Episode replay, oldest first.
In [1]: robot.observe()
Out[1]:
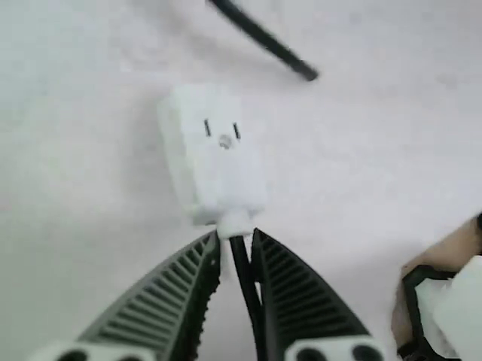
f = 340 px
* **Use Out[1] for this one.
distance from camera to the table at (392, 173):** 18.4 cm
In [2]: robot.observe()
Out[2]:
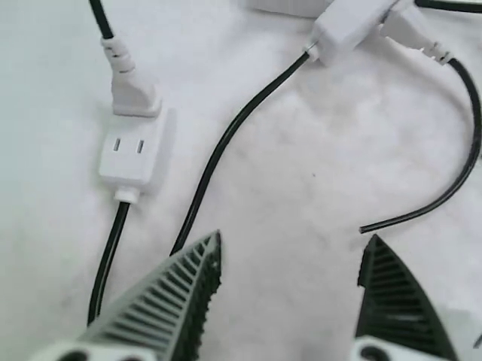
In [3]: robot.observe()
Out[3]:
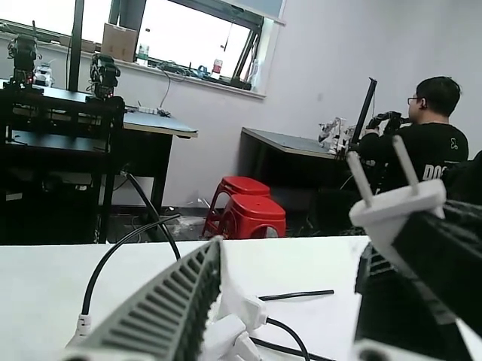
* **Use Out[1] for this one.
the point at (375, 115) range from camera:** 16.5 cm
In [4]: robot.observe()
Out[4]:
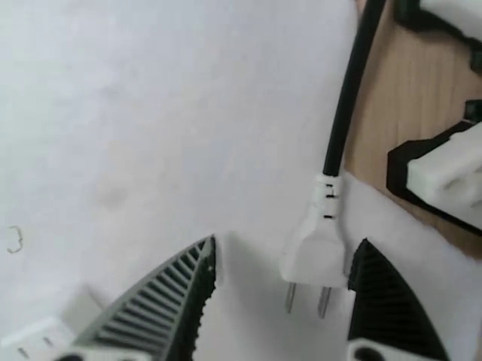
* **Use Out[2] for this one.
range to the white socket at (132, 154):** 14.9 cm
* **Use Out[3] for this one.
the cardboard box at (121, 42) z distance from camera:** 125.4 cm
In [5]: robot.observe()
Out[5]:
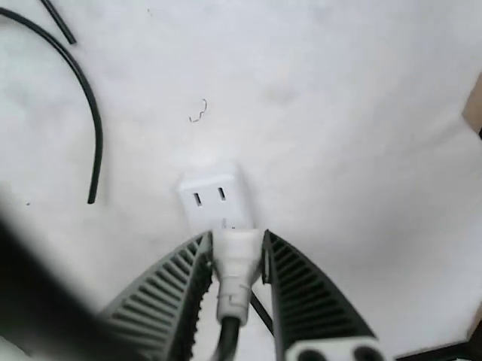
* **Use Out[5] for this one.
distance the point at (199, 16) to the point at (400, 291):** 19.0 cm
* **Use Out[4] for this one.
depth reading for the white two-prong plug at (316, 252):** 12.6 cm
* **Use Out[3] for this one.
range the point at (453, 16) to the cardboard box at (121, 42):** 177.4 cm
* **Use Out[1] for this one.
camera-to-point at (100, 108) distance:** 14.5 cm
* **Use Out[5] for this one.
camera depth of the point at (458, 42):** 14.6 cm
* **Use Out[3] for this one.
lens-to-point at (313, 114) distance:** 178.4 cm
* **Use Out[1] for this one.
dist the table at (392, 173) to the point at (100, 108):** 14.9 cm
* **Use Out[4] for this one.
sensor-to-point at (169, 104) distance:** 11.3 cm
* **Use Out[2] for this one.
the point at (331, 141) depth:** 17.2 cm
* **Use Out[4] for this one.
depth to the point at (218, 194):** 12.4 cm
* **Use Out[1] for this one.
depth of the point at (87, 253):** 18.0 cm
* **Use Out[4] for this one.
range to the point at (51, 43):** 10.7 cm
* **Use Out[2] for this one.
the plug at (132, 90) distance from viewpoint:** 14.0 cm
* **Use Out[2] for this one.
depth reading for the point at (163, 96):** 17.8 cm
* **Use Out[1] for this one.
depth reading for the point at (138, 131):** 15.0 cm
